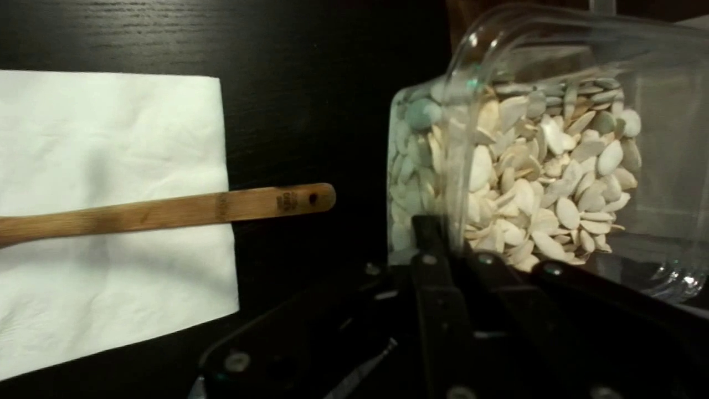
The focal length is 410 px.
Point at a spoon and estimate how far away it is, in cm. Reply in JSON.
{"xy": [250, 208], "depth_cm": 28.4}
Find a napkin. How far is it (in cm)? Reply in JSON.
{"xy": [117, 150], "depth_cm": 24.1}
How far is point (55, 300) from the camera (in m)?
0.23
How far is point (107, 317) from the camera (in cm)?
24.6
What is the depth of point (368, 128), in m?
0.34
